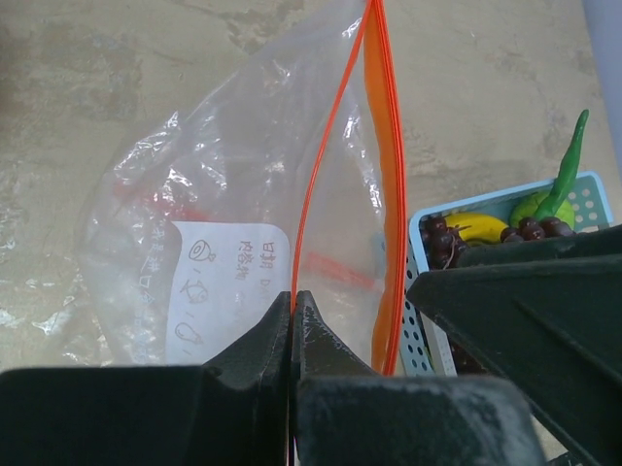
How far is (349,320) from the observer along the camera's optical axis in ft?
1.192

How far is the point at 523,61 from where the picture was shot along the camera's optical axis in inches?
21.67

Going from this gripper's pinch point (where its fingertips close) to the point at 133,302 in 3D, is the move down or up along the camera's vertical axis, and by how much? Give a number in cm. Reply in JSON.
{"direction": "down", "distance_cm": 2.7}

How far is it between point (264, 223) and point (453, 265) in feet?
0.568

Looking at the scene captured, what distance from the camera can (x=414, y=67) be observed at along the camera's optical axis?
457mm

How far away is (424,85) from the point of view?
459 mm

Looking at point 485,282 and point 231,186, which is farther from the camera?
point 231,186

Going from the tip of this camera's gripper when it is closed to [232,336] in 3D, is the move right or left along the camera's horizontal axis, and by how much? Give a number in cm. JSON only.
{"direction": "left", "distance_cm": 6.1}

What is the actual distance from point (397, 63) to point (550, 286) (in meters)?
0.401

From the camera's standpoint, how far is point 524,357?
0.119 meters

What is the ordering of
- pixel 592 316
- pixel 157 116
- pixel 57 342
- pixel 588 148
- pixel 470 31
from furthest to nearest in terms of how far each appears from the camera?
pixel 588 148 > pixel 470 31 > pixel 157 116 > pixel 57 342 > pixel 592 316

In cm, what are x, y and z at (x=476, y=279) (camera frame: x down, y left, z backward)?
(1.4, -5.4, -12.7)

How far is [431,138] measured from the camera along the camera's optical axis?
0.451 m

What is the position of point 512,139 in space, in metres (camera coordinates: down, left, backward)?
(-0.133, -0.269, -0.513)

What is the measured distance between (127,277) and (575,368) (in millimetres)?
290

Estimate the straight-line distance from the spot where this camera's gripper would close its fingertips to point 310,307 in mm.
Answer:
29

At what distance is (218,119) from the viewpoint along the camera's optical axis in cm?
34.4

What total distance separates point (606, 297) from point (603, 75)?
2.489ft

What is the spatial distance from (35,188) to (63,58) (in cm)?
10.9

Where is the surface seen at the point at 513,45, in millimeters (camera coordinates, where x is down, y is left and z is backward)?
(-280, -290, -547)

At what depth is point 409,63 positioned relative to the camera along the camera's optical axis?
0.455 metres

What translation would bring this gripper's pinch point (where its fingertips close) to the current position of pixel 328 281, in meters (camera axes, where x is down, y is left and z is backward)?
(0.018, -0.021, -0.215)

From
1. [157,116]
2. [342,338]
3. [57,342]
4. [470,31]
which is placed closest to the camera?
[57,342]

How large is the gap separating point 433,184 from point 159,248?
305 mm

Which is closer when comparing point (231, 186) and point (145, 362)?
point (145, 362)

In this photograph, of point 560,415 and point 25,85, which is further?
point 25,85

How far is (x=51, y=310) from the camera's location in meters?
0.271
